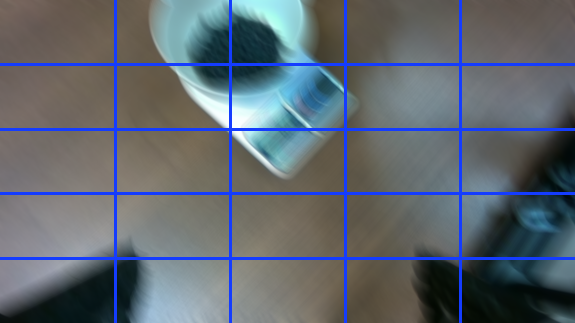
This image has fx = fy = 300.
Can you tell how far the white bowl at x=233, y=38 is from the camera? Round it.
37 centimetres
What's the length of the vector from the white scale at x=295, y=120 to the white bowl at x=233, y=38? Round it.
13 centimetres
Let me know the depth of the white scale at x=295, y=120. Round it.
39 centimetres
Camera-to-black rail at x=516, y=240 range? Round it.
38 centimetres
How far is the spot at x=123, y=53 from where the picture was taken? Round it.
42 centimetres
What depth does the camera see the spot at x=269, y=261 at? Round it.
36 centimetres
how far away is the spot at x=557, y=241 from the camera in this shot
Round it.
38 centimetres
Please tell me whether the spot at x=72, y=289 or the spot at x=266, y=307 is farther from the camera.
the spot at x=266, y=307
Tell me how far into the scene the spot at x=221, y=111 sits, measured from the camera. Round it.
38 centimetres
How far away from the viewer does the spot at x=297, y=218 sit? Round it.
38 centimetres
